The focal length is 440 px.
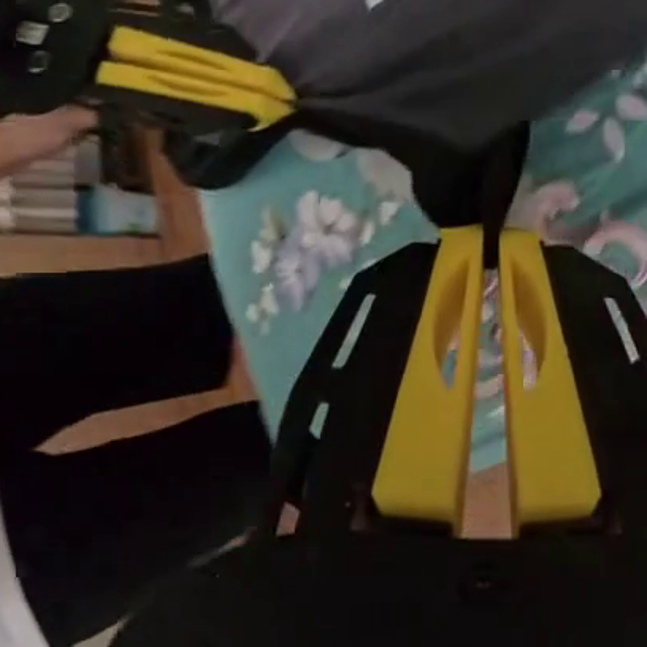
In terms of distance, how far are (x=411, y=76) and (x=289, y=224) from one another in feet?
0.520

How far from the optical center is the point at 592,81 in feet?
0.617

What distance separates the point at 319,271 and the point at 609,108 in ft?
0.782

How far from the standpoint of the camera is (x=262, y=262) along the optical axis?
0.399 m

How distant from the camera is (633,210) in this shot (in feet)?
0.609

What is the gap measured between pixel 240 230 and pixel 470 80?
25.4cm

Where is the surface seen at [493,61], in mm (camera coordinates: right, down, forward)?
(96, -159, 225)

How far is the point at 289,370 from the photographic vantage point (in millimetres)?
384

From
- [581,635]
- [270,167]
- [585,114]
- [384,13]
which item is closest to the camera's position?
[581,635]

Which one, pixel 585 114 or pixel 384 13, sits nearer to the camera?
pixel 585 114

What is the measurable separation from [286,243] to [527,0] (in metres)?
0.260

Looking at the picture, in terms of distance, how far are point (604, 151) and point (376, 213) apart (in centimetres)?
16.3

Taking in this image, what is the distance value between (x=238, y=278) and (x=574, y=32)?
345mm

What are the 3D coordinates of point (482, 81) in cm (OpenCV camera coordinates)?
(9.1, -14.7, 23.3)

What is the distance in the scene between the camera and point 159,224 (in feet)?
8.250

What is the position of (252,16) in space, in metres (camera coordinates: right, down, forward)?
(-0.092, -0.297, 0.390)

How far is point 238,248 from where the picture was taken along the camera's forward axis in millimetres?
422

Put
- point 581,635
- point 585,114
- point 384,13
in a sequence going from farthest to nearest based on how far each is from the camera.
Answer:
point 384,13 > point 585,114 > point 581,635

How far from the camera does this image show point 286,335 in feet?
1.260

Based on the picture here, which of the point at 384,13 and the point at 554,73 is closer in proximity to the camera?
the point at 554,73

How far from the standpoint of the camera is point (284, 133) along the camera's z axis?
36.4cm

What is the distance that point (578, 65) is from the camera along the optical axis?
191 mm

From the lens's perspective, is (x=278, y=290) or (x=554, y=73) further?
(x=278, y=290)
